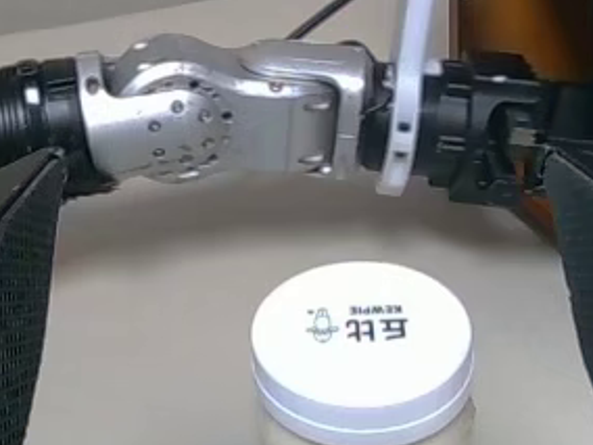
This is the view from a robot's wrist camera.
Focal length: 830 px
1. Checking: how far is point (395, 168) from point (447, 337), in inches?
around 4.7 in
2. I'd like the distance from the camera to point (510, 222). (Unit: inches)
around 16.8 in
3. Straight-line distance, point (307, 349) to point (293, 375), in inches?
around 0.4 in
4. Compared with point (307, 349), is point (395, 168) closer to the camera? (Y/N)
N
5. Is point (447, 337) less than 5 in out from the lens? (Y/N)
N
